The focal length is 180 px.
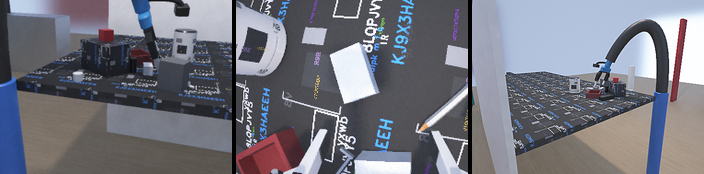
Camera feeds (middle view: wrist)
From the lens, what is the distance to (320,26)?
0.631ft

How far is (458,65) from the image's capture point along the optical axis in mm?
145

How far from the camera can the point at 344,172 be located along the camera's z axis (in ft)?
0.598

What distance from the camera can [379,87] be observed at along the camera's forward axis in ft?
0.557

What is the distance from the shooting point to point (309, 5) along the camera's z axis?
0.652 ft

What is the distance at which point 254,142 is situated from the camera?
0.229 metres

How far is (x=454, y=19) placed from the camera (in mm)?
145
